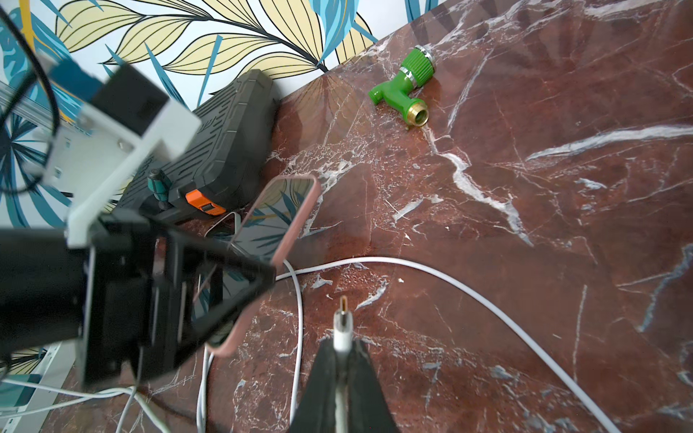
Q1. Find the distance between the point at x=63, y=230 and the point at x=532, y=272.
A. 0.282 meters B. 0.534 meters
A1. A

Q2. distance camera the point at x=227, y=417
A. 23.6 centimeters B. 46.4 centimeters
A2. A

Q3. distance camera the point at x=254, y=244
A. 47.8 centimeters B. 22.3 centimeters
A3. B

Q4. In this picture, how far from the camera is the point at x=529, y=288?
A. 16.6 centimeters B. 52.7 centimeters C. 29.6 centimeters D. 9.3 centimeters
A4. A

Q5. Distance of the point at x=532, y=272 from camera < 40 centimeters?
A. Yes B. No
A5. A

